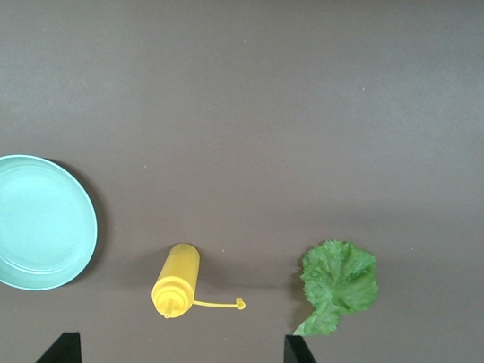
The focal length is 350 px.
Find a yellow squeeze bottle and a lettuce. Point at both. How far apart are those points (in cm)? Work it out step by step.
Yellow squeeze bottle: pixel (175, 287), depth: about 37.5 cm
Lettuce: pixel (338, 277), depth: about 51.5 cm
Gap in the image plane: about 23.0 cm
Depth gap = 51.5 - 37.5 = 14.0 cm
Total distance = sqrt(gap in the image plane^2 + depth gap^2) = sqrt(23.0^2 + 14.0^2) = 26.9 cm
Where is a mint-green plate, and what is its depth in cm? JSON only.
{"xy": [28, 219], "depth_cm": 50.4}
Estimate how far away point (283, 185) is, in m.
0.50
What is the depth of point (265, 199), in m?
0.50
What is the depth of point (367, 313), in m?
0.54
